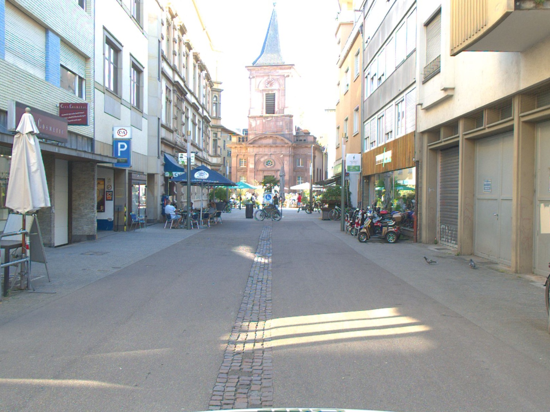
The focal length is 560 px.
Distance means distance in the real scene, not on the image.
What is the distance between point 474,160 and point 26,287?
11.8m

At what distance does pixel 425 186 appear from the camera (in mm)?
19321

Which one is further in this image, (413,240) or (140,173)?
(140,173)

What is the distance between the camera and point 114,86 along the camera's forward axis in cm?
2264

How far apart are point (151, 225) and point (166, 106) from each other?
796 centimetres

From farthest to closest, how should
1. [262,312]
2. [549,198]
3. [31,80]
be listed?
1. [31,80]
2. [549,198]
3. [262,312]

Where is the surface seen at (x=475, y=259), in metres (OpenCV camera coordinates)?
(4.80, 1.22, 13.35)

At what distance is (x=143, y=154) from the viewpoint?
26773 mm

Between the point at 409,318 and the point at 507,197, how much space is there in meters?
7.37

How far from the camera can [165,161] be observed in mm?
31515

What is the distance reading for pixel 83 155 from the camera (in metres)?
15.4

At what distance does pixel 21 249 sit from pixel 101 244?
8.11m

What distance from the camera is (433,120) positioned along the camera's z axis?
17.9 metres

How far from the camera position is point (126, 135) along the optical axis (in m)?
21.6

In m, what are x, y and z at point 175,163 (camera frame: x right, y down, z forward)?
(-5.77, -2.36, 32.23)

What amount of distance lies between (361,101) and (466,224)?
724 inches

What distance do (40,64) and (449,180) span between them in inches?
503

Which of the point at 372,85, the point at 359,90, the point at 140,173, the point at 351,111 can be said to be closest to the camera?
the point at 140,173

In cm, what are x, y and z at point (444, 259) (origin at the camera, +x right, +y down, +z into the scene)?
(443, 132, 1451)

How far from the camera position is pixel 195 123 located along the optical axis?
44330 millimetres

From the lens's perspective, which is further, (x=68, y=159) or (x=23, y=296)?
(x=68, y=159)

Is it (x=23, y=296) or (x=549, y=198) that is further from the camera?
(x=549, y=198)

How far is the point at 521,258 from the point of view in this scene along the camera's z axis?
470 inches
